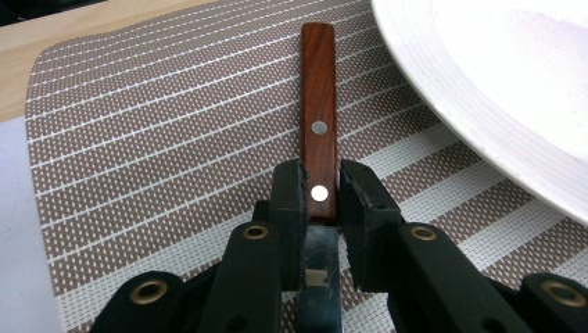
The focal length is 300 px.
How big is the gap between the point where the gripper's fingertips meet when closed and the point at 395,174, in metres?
0.03

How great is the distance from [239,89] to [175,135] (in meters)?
0.04

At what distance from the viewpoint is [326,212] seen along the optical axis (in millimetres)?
91

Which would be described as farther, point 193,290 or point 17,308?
point 17,308

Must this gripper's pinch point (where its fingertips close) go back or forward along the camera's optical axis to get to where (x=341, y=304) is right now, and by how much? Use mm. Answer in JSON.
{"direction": "back", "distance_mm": 29}

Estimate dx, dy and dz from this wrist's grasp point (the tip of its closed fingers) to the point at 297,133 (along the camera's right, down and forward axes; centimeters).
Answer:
(-0.8, -2.1, 0.7)

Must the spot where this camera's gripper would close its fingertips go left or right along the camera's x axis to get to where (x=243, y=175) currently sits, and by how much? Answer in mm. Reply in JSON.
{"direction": "left", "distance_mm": 29}

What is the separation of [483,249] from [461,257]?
0.06 metres

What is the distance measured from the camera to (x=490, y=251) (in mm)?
109

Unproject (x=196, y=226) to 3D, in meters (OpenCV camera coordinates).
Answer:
(-0.035, 0.022, 0.108)

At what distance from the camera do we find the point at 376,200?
7.7 centimetres

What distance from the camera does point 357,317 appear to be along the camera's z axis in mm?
90

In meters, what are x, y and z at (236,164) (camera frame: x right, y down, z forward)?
(-0.023, -0.001, 0.120)

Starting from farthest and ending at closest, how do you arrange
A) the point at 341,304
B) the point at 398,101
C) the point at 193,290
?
the point at 398,101, the point at 341,304, the point at 193,290

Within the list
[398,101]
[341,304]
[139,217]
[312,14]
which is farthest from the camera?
[312,14]

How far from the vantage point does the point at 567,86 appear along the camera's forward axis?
142 mm

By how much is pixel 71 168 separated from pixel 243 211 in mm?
69

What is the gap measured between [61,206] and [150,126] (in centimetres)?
4.3

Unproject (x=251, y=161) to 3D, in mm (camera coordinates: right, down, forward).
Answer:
(-17, -2, 120)

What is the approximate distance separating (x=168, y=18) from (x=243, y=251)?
0.552 ft

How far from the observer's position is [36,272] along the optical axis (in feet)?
0.33

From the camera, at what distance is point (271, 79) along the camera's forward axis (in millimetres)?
139

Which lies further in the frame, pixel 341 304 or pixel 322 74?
pixel 322 74

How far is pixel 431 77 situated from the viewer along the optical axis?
10.1 cm

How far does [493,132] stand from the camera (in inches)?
3.66

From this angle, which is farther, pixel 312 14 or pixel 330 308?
pixel 312 14

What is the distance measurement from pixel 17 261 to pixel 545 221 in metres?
0.19
